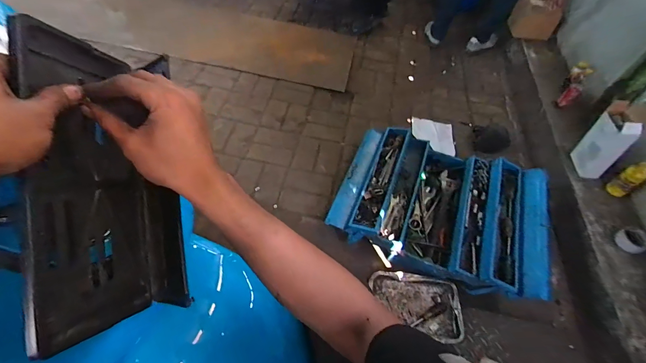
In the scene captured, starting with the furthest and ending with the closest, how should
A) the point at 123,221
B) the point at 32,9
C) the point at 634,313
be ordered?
the point at 32,9
the point at 634,313
the point at 123,221

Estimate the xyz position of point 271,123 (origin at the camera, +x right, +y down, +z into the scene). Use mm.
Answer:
(-254, -284, 1487)

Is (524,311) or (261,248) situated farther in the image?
(524,311)

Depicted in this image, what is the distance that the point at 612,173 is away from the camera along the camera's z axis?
101.0cm

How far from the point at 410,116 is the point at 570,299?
37.88 inches

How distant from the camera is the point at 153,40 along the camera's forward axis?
178.9 cm

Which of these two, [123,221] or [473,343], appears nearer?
[123,221]

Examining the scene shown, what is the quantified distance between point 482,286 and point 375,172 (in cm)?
51.3

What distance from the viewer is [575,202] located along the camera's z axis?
1.124 m

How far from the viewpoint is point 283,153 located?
1395 mm

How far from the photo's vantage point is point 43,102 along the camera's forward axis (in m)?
0.241

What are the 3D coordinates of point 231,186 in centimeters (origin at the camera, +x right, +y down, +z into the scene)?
(-10.0, 0.6, 33.2)

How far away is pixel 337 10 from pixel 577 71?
1.361m

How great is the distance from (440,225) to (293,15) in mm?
1832

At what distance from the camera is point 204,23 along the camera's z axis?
6.227 feet

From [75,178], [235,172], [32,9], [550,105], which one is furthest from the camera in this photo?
[32,9]

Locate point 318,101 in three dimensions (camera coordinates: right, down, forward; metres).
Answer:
(-0.029, -0.432, 1.646)

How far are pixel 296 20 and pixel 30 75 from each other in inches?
87.74

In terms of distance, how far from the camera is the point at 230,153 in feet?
4.396

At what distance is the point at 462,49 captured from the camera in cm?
185.5

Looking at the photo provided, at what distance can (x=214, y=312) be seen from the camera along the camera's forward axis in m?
0.537

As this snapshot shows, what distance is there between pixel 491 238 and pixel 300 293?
88.3cm

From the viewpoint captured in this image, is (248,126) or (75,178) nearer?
(75,178)
